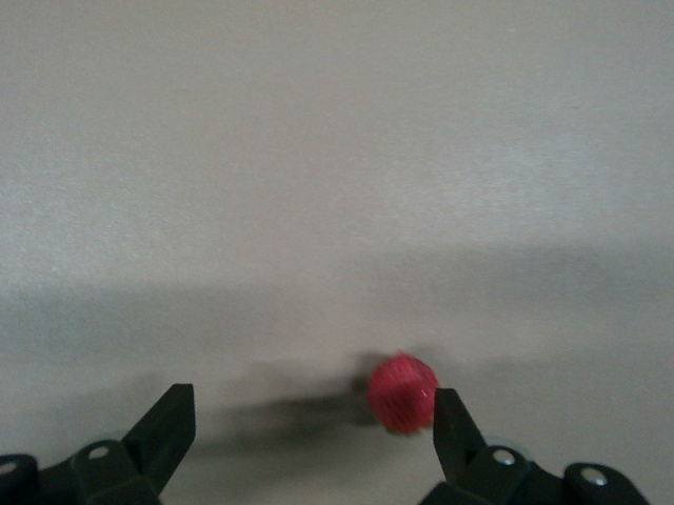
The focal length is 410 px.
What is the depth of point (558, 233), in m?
0.20
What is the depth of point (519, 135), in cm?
19.5
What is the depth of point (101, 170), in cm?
18.0
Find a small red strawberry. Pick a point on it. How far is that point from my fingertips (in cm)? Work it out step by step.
Where the fingertips would meet: at (314, 411), depth ≈ 16.4 cm
Small red strawberry: at (403, 383), depth ≈ 17.0 cm
Forward = object depth − fingertip depth = 17.0 − 16.4 = 0.6 cm
Right of the fingertips ≈ 3.7 cm
Down from the fingertips ≈ -0.9 cm
Distance = √(forward² + right² + down²) = √(0.6² + 3.7² + (-0.9)²) = 3.9 cm
